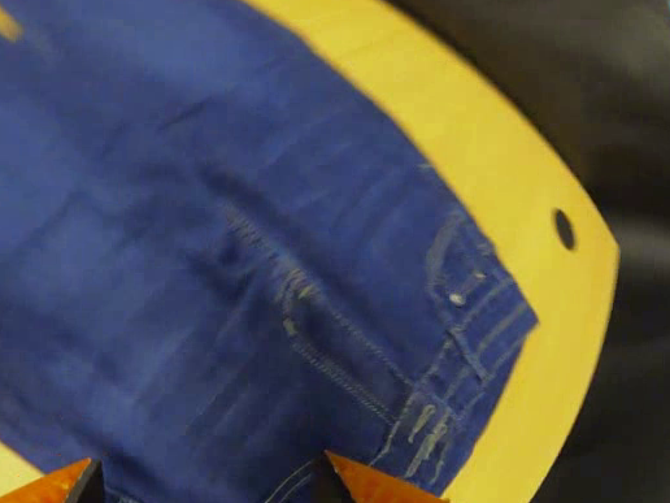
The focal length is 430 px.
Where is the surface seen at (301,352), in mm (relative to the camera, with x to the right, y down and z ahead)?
(-17, 62, 220)

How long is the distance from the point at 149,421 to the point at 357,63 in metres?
0.388

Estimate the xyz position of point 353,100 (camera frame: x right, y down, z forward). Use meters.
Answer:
(0.023, -0.141, 0.326)

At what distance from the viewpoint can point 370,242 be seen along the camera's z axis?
27.5 cm

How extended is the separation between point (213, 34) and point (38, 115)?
0.166 m

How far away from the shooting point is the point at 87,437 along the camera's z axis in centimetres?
15.1

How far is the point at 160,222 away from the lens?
21.1 cm

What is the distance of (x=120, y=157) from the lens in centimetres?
21.4

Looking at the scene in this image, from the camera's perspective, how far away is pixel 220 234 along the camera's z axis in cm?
22.6

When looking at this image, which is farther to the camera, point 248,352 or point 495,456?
point 495,456

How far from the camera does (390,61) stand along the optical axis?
41.1 cm

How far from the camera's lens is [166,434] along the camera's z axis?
0.555 ft

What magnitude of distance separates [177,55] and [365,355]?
272 mm

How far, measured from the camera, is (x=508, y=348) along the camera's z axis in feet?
1.023

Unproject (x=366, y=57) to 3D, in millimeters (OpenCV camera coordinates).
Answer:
(48, -226, 391)

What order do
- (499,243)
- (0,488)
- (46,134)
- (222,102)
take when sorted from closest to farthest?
(0,488) → (46,134) → (222,102) → (499,243)

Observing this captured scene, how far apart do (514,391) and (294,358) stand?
222mm

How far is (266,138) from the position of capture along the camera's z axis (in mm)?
269

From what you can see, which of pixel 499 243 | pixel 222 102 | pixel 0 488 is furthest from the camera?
pixel 499 243

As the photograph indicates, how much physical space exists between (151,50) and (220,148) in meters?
0.116

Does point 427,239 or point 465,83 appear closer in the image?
point 427,239

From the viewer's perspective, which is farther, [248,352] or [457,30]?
[457,30]

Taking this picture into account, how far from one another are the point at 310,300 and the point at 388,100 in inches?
9.67
